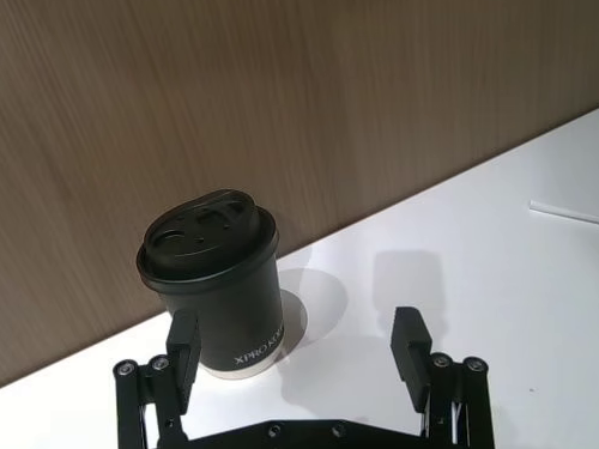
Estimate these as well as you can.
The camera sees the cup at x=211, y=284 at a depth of 25.9 cm.
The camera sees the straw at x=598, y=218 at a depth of 39.3 cm.
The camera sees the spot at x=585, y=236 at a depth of 37.8 cm.
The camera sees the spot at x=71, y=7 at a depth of 28.5 cm.
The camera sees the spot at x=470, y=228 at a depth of 41.6 cm.
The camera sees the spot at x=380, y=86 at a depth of 41.9 cm.
